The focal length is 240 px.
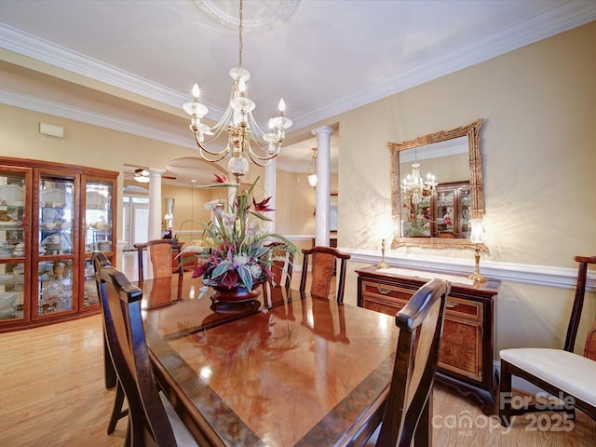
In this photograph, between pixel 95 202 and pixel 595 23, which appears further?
pixel 95 202

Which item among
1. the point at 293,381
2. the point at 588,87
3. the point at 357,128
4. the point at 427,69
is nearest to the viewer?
the point at 293,381

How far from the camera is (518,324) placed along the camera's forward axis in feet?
5.86

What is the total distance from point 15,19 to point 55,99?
4.10 feet

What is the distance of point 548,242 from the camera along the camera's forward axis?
1.71 metres

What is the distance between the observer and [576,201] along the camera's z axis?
1.62 meters

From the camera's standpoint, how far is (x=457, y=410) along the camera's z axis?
1571mm

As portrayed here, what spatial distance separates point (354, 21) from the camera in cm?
178

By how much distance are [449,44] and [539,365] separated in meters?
2.38

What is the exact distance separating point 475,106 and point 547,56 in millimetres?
477

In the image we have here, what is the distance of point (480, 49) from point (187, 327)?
115 inches

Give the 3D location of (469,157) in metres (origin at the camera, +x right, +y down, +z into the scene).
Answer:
(1.45, -0.55, 2.00)

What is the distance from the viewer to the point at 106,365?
1586 mm

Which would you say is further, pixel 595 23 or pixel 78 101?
pixel 78 101

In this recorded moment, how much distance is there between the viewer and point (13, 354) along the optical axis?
7.06ft

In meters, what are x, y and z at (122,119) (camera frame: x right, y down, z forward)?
(-2.43, -1.44, 3.30)

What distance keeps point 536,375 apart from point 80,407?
9.14 feet

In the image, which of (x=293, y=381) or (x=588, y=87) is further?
(x=588, y=87)

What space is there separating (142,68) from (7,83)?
1.50 metres

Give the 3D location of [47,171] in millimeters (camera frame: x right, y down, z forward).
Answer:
(-2860, -591, 2723)

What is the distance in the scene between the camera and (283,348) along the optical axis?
0.94 meters

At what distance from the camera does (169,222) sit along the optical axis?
347 inches

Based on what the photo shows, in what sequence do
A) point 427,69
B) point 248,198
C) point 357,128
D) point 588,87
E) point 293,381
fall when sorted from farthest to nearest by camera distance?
point 357,128 → point 427,69 → point 588,87 → point 248,198 → point 293,381
